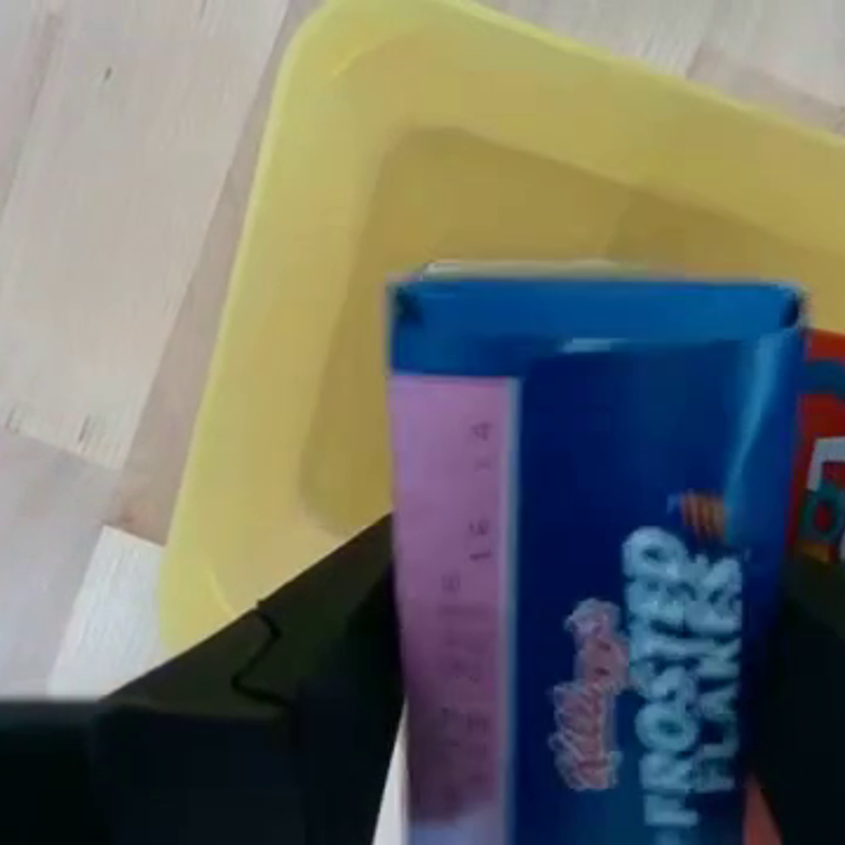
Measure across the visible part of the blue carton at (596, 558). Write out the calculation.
True size ≈ 3.8 cm
Edges: (397, 558), (780, 558)
Size in the image = 780 − 397 = 383 px
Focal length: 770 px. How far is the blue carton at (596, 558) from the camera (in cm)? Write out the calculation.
Distance = focal length × true size ÷ size in the image = 770 × 3.8 ÷ 383 = 7.6 cm
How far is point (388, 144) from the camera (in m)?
0.186
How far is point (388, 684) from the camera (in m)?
0.089
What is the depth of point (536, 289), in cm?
6.8
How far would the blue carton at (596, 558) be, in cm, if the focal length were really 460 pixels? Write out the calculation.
Distance = focal length × true size ÷ size in the image = 460 × 3.8 ÷ 383 = 4.6 cm
